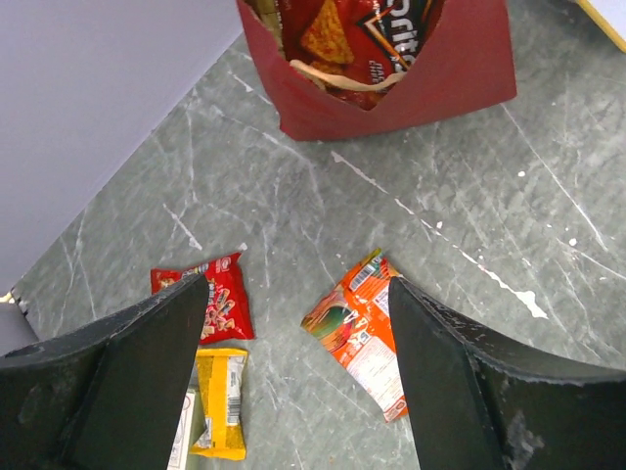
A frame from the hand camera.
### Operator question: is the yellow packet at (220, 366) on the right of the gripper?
no

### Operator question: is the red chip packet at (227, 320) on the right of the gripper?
no

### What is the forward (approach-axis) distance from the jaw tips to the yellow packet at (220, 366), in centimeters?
Approximately 10.0 cm.

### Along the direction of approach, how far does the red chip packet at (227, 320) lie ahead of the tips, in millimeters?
149 mm along the approach axis.

